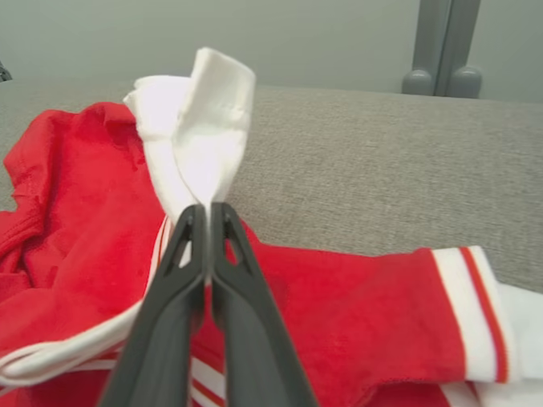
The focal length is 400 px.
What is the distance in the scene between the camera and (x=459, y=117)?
0.292 metres

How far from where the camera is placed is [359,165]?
0.901 ft

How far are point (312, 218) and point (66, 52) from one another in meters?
0.796

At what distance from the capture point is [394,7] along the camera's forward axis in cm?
57.4

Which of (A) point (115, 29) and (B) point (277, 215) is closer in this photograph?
(B) point (277, 215)

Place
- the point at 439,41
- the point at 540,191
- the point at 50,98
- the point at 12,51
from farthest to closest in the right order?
the point at 12,51 > the point at 439,41 > the point at 50,98 > the point at 540,191

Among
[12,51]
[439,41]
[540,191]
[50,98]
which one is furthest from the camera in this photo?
[12,51]

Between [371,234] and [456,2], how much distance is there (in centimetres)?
45.7

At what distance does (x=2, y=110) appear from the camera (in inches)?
16.46

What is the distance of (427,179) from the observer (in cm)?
25.7

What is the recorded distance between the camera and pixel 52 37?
2.527ft

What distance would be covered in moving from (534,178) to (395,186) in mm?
71

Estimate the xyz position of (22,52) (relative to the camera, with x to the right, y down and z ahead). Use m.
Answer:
(-0.581, -0.358, 0.825)

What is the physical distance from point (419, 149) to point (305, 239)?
10.2 cm

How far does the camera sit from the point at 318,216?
24.5 centimetres

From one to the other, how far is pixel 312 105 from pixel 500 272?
183 millimetres

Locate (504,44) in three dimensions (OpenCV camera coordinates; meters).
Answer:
(0.304, -0.211, 0.568)

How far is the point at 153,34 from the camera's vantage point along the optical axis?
705 mm

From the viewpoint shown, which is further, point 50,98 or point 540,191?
point 50,98

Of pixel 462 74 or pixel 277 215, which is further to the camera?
pixel 462 74

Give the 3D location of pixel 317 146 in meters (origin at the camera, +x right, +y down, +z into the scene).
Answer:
(0.032, -0.042, 0.294)

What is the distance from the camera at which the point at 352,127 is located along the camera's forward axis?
0.303m

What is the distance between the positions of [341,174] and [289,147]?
0.047 m
